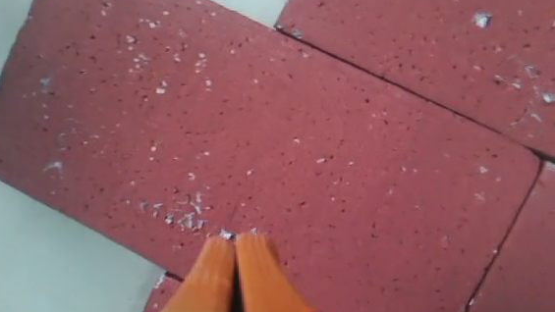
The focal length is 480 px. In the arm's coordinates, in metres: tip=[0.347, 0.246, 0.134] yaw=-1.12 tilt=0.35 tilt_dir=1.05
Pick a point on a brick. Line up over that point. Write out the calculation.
Brick: at (141, 95)
Spot straight below the gripper: (279, 200)
Error right in the image ≈ -0.066 m
Error up in the image ≈ 0.045 m
Image right, in the arm's axes = (cos(yaw), sin(yaw)) = (cos(-1.12), sin(-1.12)) = (0.436, -0.900)
Image up, in the arm's axes = (-sin(yaw), cos(yaw)) = (0.900, 0.436)
Move = error right × image right + error up × image up = -0.066 × (0.436, -0.900) + 0.045 × (0.900, 0.436) = (0.012, 0.079) m
New position = tip + move = (0.347, 0.246) + (0.012, 0.079) = (0.359, 0.325) m
Distance to move = √(0.012² + 0.079²) = 0.080 m
Lined up already (within 0.02 m)? 0.080 ≥ 0.02, so no
